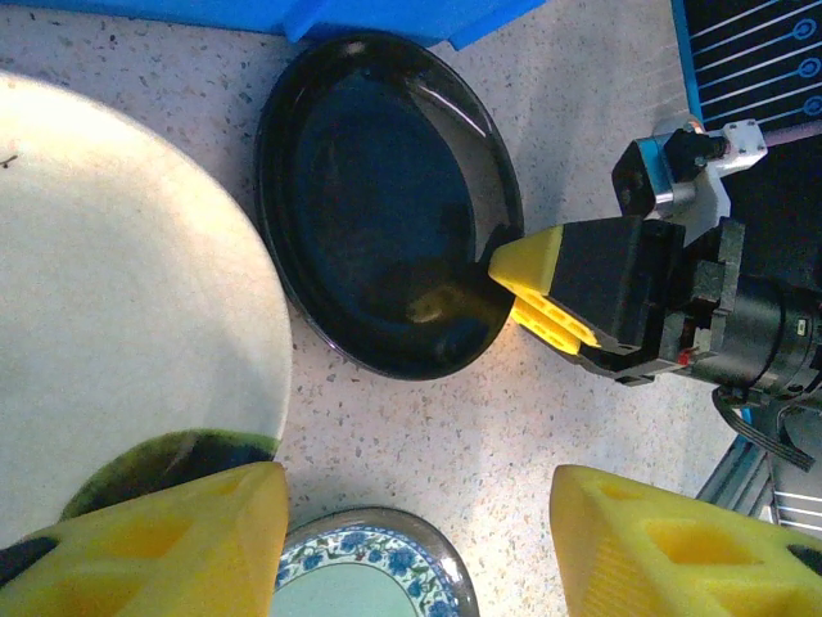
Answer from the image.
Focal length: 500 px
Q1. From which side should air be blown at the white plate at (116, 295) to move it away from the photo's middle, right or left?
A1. right

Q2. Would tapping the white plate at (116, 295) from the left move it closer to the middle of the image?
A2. yes

